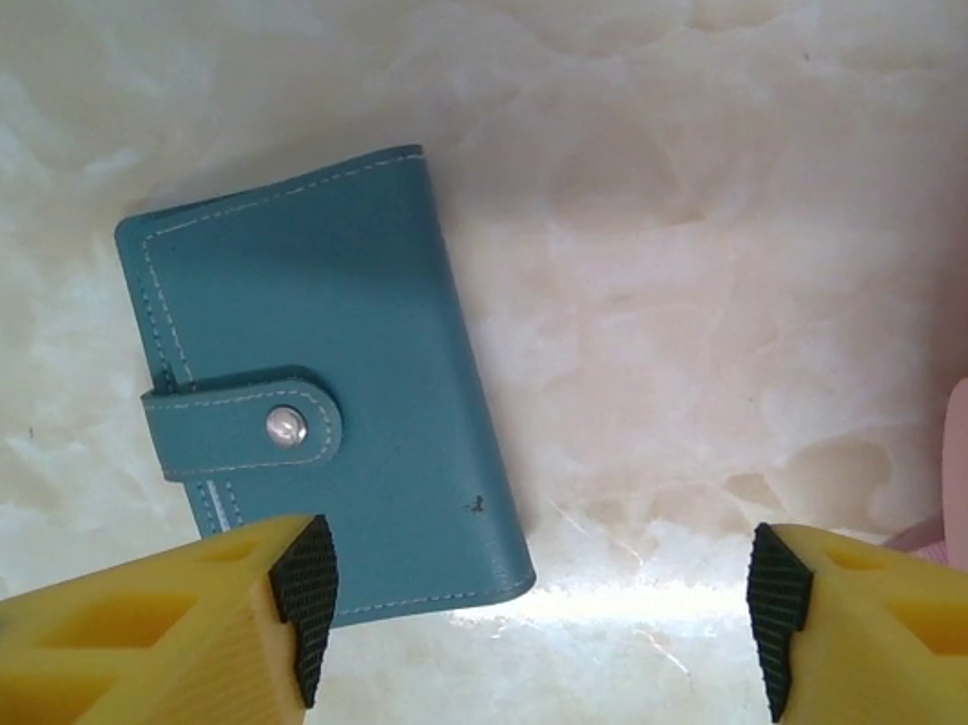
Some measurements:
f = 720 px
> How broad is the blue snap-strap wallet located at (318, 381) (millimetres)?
I'd put it at 79 mm.
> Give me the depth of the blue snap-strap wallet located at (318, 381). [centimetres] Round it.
Somewhere near 16 cm.
